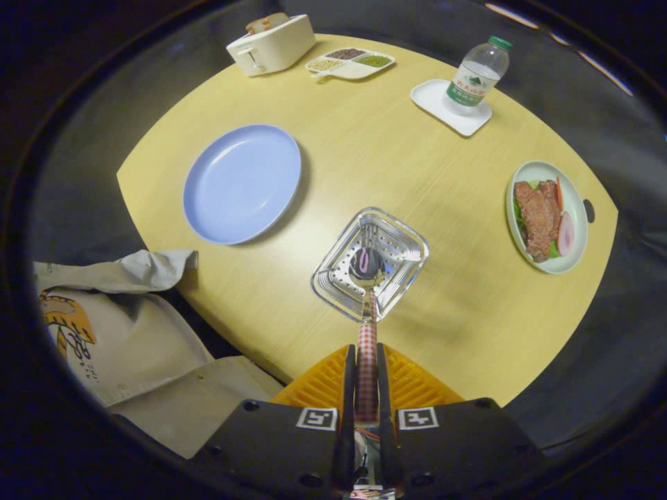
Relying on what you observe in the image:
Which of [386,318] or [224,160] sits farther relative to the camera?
[224,160]

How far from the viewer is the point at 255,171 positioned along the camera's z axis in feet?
1.07

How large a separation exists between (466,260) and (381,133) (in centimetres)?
25.7

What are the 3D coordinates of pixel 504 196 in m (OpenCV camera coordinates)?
(0.259, -0.101, 0.272)

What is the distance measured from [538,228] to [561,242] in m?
0.08

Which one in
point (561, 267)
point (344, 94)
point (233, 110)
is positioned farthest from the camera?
point (233, 110)

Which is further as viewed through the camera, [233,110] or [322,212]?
[233,110]

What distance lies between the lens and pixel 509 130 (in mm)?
266

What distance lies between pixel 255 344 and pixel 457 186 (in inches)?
16.64

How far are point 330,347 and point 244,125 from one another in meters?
0.47

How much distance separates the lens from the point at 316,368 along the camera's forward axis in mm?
109

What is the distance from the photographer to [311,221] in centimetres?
31.8

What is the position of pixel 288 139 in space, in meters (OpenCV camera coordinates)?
(-0.073, -0.187, 0.296)

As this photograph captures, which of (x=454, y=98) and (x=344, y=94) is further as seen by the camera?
(x=344, y=94)

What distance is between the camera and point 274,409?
64 mm

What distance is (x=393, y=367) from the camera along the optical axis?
10.4cm

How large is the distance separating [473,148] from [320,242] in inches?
11.71

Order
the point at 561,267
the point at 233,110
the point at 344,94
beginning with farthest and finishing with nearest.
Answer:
the point at 233,110
the point at 344,94
the point at 561,267

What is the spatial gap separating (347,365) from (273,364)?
27.7 cm

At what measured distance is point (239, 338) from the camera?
0.33 meters

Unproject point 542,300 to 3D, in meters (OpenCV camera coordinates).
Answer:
(0.352, 0.097, 0.255)

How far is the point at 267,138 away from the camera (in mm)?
315

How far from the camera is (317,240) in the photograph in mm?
316
